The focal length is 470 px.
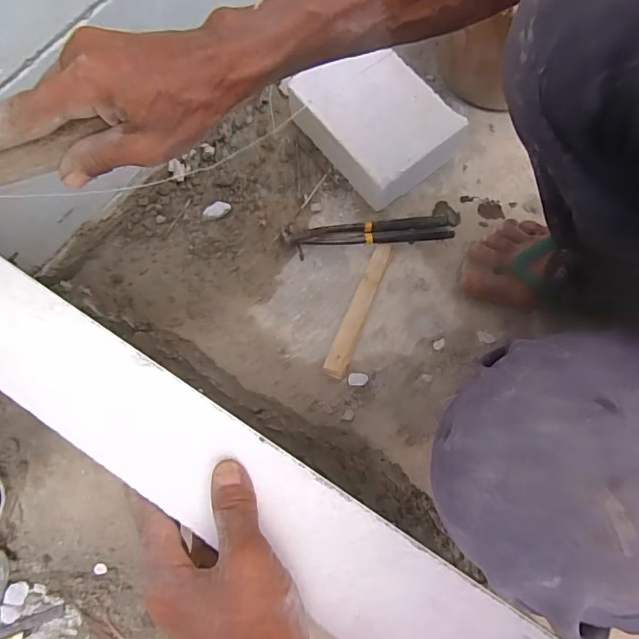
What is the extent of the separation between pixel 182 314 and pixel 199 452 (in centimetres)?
30.5

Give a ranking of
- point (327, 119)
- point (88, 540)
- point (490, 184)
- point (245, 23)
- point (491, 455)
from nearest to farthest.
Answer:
point (491, 455) → point (245, 23) → point (88, 540) → point (327, 119) → point (490, 184)

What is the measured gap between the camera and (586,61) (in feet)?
0.73

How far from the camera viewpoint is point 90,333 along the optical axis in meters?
0.35

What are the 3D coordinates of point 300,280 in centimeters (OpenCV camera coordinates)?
(-2.4, -5.0, 60.2)

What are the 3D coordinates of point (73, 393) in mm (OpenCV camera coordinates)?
(-174, 53, 335)

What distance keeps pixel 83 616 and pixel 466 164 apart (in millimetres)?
714

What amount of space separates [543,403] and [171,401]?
243 mm

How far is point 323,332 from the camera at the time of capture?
58.4cm

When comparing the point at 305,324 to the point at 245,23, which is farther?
the point at 305,324

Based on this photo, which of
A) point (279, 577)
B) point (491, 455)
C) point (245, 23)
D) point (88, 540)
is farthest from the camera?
point (88, 540)

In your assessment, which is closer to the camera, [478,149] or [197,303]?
[197,303]

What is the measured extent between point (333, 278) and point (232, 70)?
330mm

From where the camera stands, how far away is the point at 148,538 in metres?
0.30

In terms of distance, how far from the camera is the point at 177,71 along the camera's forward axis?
0.950 ft

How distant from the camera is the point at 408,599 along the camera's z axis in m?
0.30

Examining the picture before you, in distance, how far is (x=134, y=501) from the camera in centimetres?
32.1

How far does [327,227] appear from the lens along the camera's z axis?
617mm

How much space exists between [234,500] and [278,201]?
0.43 meters

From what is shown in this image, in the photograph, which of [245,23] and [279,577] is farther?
[245,23]

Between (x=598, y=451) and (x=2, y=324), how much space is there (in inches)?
14.97

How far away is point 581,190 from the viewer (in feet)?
1.02

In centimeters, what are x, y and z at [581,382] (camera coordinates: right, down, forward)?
(9.9, 2.4, 17.9)
